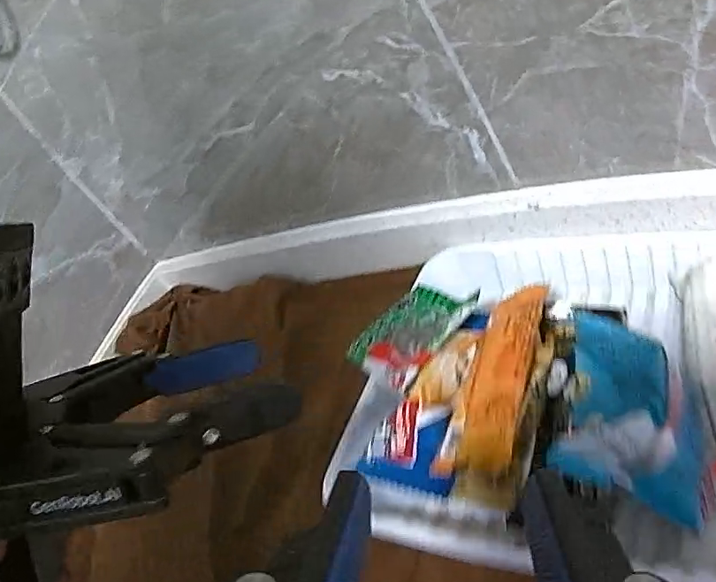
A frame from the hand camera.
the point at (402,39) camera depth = 29.1 cm
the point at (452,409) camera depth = 27.7 cm
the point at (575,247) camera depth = 32.4 cm
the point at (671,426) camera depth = 17.7 cm
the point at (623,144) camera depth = 27.8 cm
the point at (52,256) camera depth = 55.6 cm
